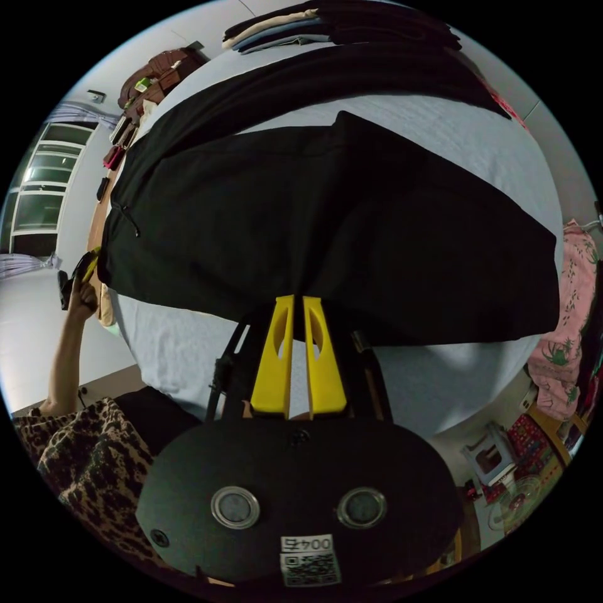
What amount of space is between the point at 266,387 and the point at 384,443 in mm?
48

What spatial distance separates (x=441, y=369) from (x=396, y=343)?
6.5cm

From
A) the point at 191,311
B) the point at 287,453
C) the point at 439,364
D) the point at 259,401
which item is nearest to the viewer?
the point at 287,453

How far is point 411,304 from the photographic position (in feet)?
0.507

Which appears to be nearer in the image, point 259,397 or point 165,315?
point 259,397

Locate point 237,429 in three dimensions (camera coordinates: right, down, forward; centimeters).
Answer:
(-2.1, 3.9, 4.6)

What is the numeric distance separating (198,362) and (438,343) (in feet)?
1.061

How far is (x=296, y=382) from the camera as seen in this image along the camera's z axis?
0.191 meters

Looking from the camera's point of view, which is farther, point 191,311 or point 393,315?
point 191,311

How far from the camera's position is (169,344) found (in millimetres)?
256

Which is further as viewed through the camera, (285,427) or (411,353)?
(411,353)

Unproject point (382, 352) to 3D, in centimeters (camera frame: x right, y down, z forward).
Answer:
(8.1, 4.7, 16.8)

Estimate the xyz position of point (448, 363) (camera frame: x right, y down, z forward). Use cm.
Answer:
(15.7, 6.1, 14.8)

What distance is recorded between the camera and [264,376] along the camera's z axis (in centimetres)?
7.0

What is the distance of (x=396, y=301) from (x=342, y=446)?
0.482 ft

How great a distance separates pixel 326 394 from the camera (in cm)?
6.5

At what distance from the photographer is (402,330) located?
16.0cm

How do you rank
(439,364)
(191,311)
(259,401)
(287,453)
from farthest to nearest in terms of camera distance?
1. (191,311)
2. (439,364)
3. (259,401)
4. (287,453)

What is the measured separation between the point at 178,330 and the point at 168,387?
15.9 cm

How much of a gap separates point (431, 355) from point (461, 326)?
0.047m

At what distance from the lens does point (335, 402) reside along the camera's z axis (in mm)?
62

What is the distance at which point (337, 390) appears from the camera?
0.066 m

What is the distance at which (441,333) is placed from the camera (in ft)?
0.490
